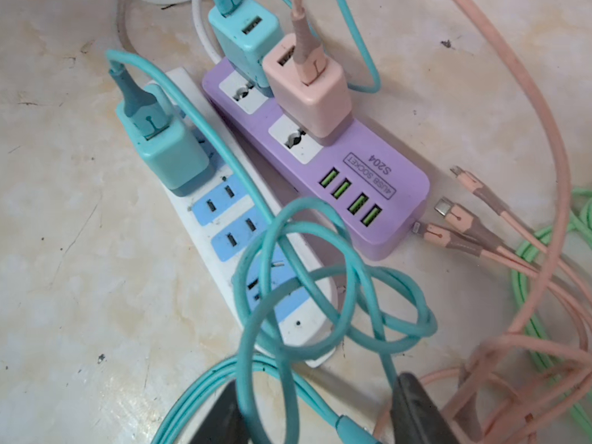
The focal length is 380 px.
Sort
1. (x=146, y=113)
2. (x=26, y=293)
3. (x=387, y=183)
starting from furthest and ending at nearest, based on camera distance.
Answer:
(x=26, y=293), (x=387, y=183), (x=146, y=113)

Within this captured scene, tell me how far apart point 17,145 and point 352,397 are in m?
0.297

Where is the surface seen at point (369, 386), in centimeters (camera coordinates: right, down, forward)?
(3.9, 7.9, 20.7)

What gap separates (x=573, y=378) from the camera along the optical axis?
176mm

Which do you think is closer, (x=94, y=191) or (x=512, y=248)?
(x=512, y=248)

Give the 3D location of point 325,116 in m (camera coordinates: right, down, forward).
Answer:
(0.015, -0.051, 0.190)

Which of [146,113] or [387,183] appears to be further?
[387,183]

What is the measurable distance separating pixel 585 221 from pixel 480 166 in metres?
0.061

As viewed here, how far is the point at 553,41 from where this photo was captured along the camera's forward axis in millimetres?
244

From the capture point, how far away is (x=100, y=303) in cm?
25.1

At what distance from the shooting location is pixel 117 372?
236 mm

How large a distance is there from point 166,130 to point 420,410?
0.160m

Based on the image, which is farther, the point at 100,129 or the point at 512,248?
the point at 100,129

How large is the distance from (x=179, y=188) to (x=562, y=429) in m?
0.225

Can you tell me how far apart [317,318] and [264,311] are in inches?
3.83

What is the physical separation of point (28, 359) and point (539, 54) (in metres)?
0.375

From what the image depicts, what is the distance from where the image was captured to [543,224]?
0.697ft

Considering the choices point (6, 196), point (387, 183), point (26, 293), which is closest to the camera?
point (387, 183)

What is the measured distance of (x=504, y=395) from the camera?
0.193 metres

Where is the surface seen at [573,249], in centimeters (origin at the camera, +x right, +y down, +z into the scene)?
(15.5, 1.4, 20.5)

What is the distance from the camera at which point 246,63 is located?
20.9cm

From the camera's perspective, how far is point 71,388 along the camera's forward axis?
0.782 feet

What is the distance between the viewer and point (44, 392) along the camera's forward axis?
241mm
